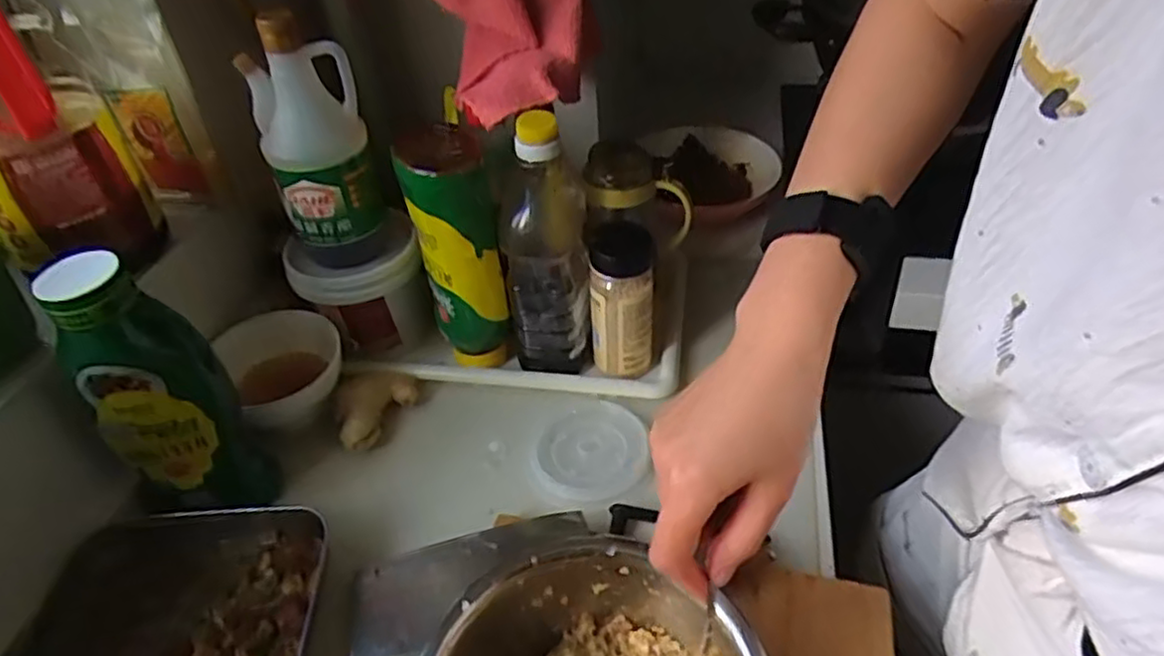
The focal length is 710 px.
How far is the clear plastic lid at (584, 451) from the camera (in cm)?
62.6
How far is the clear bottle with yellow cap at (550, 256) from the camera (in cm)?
64.8
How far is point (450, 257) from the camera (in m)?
0.608
